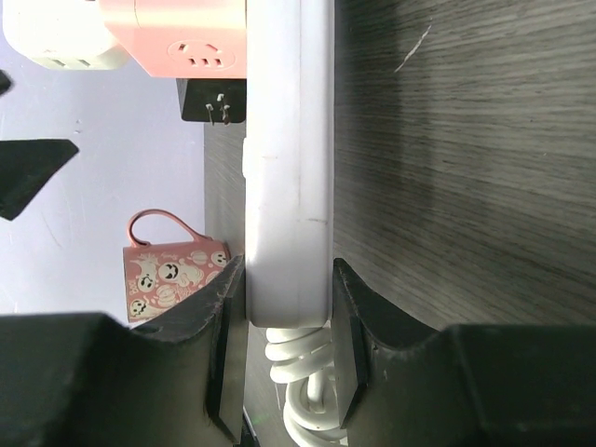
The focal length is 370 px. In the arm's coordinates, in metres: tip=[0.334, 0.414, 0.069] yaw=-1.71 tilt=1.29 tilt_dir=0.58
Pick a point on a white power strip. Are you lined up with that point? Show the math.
White power strip: pixel (62, 34)
Where the gripper would land, going straight down: (390, 259)
Error right in the image ≈ -0.058 m
Error up in the image ≈ 0.100 m
Image right, in the arm's axes = (cos(yaw), sin(yaw)) = (cos(-1.71), sin(-1.71)) = (-0.139, -0.990)
Image up, in the arm's axes = (-sin(yaw), cos(yaw)) = (0.990, -0.139)
Move = error right * image right + error up * image up = -0.058 * (-0.139, -0.990) + 0.100 * (0.990, -0.139) = (0.107, 0.044) m
Target = tip + move = (0.334, 0.414) + (0.107, 0.044) = (0.441, 0.458) m
Distance to move = sqrt(0.107^2 + 0.044^2) = 0.116 m
Lined up (within 0.02 m)? 0.116 >= 0.02, so no
